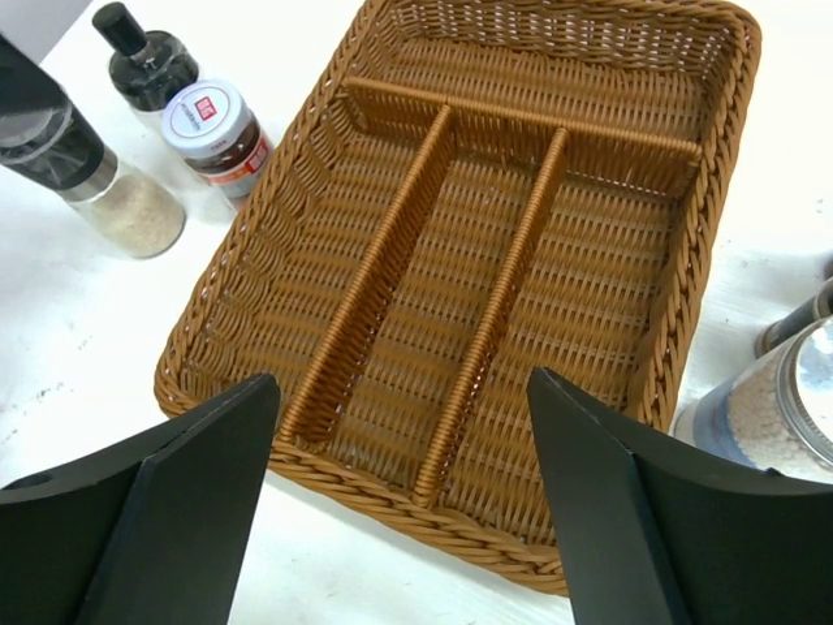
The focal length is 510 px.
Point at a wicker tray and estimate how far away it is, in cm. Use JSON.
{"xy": [487, 202], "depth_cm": 38.3}
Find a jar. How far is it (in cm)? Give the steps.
Position in the image: (210, 124)
Opposite edges: (192, 167), (249, 110)
Size in the image = √((249 − 192)² + (167 − 110)²) = 81 px
Physical size ≈ 5.6 cm
Depth = focal length × physical size ÷ size in the image = 510 × 5.6 ÷ 81 = 35.3 cm
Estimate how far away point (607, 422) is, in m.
0.098
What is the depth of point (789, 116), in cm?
37.4
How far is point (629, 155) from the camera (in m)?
0.333
